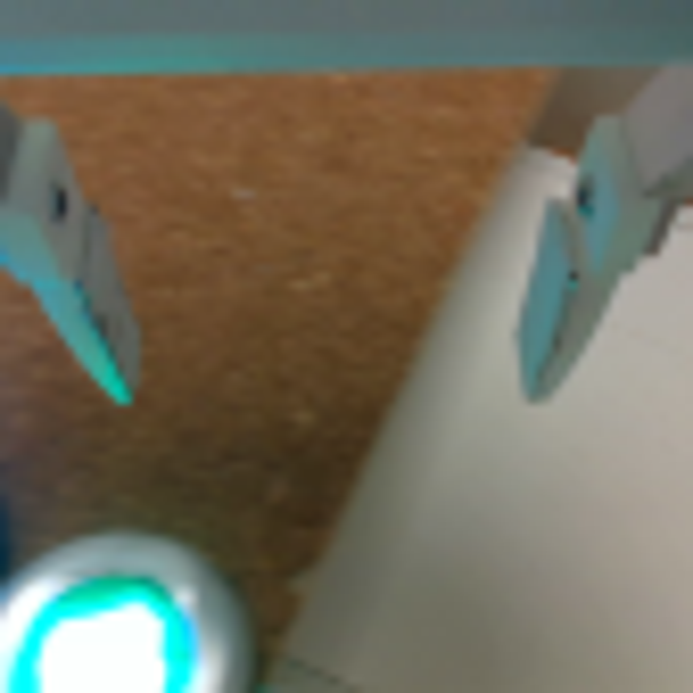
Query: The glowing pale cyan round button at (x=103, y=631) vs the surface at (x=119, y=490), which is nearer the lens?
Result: The glowing pale cyan round button at (x=103, y=631) sits closer.
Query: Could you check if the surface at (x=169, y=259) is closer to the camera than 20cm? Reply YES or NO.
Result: NO
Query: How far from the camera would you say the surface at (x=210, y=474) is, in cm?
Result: Depth: 26.4cm.
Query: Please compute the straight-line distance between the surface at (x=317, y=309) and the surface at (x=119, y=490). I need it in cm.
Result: I'd say 8.6cm.
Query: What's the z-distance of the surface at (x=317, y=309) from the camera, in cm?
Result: 29.1cm, roughly.
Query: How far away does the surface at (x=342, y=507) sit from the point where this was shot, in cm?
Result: 26.4cm, roughly.
